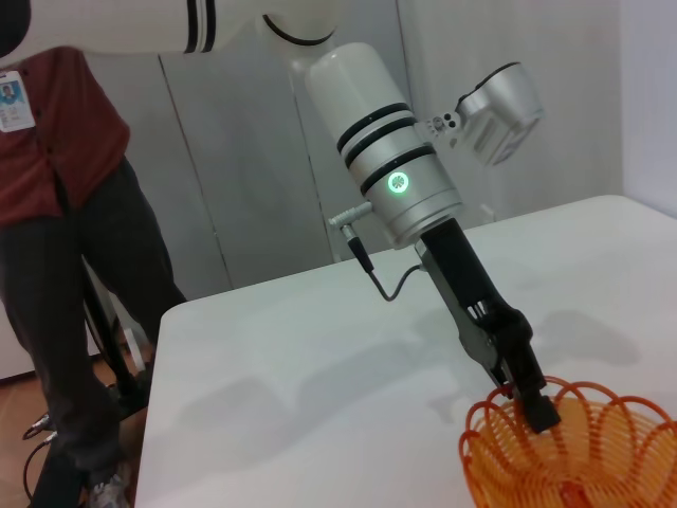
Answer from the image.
Where in the image do you see the person, and how far from the camera (in cm)?

column 62, row 243, 130 cm

Between the spot at column 374, row 341 and the spot at column 128, row 254, what's closest to the camera?

The spot at column 374, row 341

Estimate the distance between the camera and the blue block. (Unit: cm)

No blue block visible

